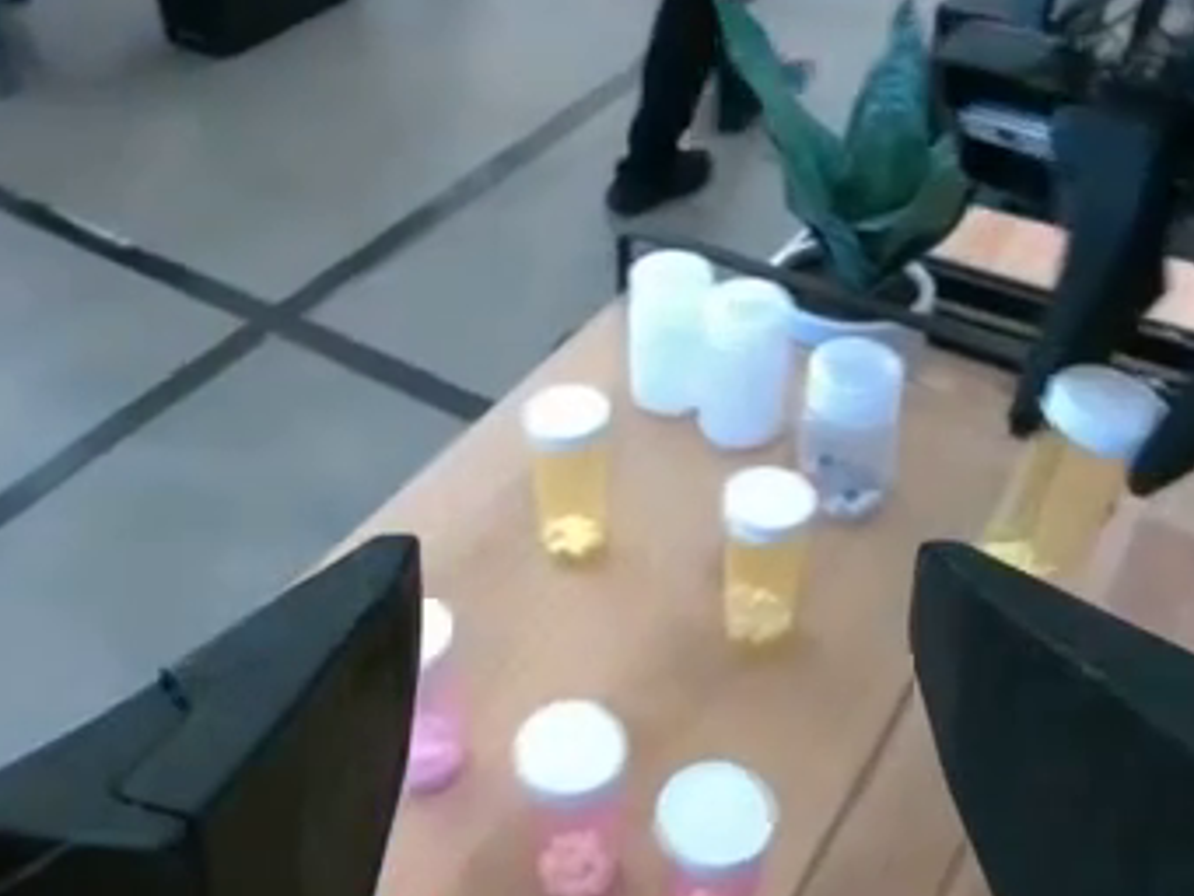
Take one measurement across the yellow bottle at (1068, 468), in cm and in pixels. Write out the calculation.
Real size ~ 2.3 cm
Edge pixels: (1028, 449), (1119, 494)
Size in the image = sqrt((1119 - 1028)**2 + (494 - 449)**2) = 102 px
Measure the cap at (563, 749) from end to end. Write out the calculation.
Real size ~ 2.6 cm
Edge pixels: (516, 749), (625, 749)
Size in the image = 625 - 516 = 109 px
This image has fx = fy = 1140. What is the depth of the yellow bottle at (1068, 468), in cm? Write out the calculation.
Distance = focal length * real size / size in the image = 1140 * 2.3 / 102 = 25.7 cm
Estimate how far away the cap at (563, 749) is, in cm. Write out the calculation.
Distance = focal length * real size / size in the image = 1140 * 2.6 / 109 = 27.2 cm
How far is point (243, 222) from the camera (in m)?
2.61
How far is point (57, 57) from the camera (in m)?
3.40
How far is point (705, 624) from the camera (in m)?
0.38
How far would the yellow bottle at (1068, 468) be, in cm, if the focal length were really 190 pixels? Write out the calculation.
Distance = focal length * real size / size in the image = 190 * 2.3 / 102 = 4.3 cm
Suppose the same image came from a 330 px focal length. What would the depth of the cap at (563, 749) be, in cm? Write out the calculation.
Distance = focal length * real size / size in the image = 330 * 2.6 / 109 = 7.9 cm
